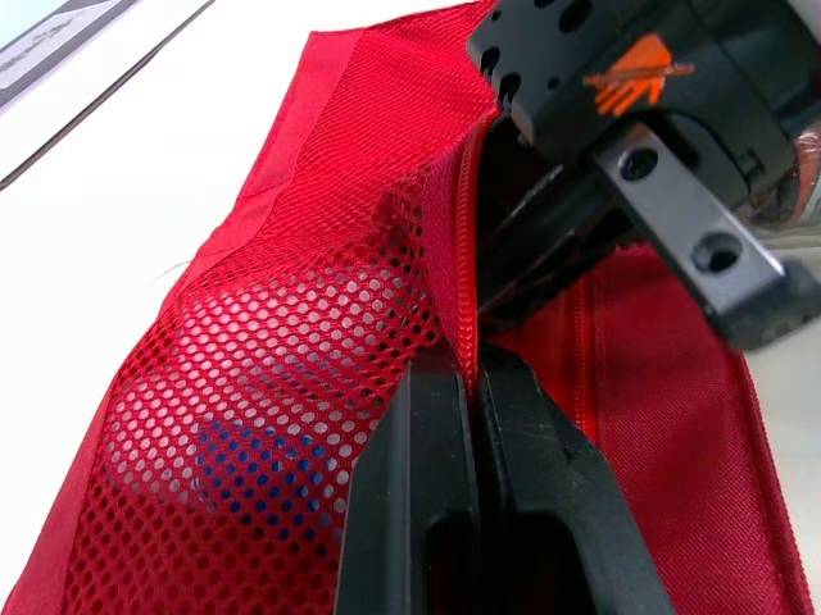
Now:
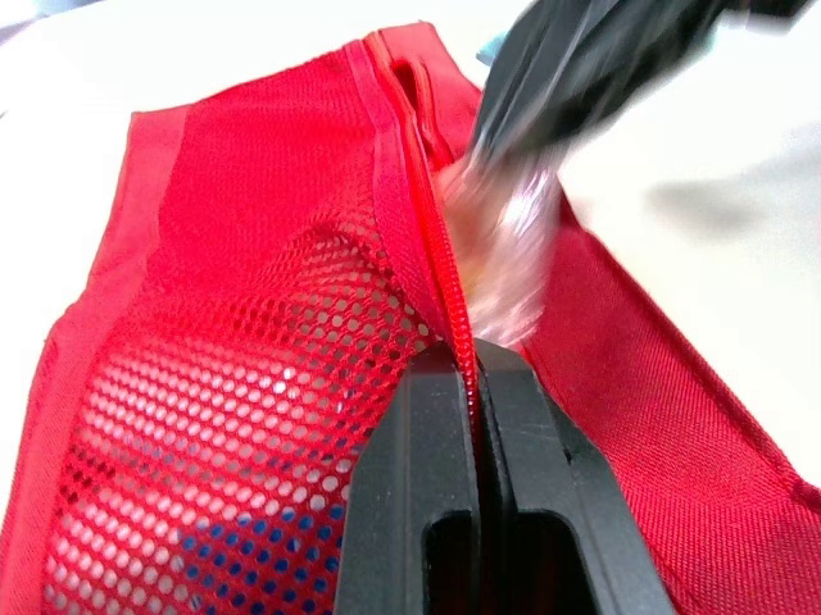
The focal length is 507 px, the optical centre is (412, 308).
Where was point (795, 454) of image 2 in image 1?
out of view
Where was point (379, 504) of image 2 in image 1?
on the gripper
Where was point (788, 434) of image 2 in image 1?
out of view
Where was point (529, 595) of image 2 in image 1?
on the gripper
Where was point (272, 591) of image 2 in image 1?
on the gripper
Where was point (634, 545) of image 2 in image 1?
on the gripper
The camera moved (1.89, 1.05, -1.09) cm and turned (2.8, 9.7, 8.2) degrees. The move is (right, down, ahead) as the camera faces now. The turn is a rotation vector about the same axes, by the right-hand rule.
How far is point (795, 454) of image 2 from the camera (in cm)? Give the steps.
In image 1: out of view, so can't triangulate
Depth ≈ 10.3 cm
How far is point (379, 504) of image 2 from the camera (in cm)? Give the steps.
In image 1: it moves with the camera, so can't triangulate
Depth ≈ 5.8 cm
